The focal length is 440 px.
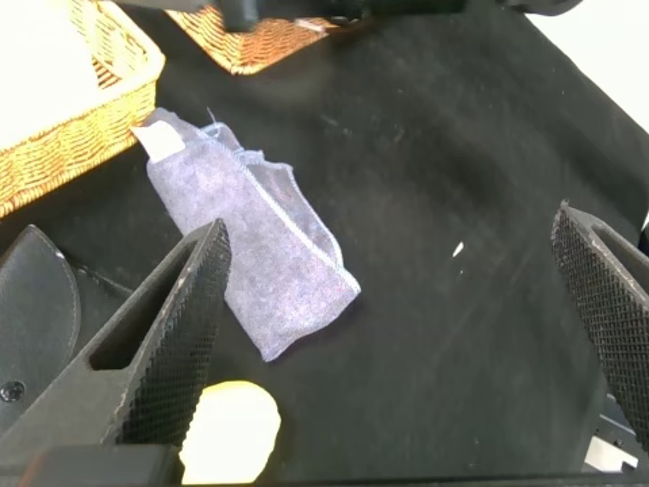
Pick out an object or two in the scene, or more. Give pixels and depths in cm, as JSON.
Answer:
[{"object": "lemon", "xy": [231, 430], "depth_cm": 24.6}, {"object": "grey cloth", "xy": [256, 250], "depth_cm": 32.7}]

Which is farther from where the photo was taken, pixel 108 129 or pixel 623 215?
pixel 623 215

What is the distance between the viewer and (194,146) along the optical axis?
0.343 meters

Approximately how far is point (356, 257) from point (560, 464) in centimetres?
24.8

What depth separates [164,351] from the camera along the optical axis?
0.273 ft

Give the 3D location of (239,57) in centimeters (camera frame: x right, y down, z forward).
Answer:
(-7.7, -17.2, 41.0)

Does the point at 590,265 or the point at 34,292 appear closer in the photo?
the point at 590,265

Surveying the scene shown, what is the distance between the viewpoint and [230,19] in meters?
0.228

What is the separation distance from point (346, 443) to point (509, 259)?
256mm

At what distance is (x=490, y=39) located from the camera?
625 millimetres

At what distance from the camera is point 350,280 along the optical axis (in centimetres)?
32.8

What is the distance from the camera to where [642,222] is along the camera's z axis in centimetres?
55.9

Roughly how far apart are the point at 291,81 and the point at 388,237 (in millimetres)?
190

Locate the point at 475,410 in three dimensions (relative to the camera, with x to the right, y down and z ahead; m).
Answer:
(0.125, 0.138, 0.352)

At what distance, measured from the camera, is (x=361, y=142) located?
444 mm

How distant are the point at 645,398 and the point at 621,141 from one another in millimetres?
700

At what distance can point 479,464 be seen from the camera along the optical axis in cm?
33.2
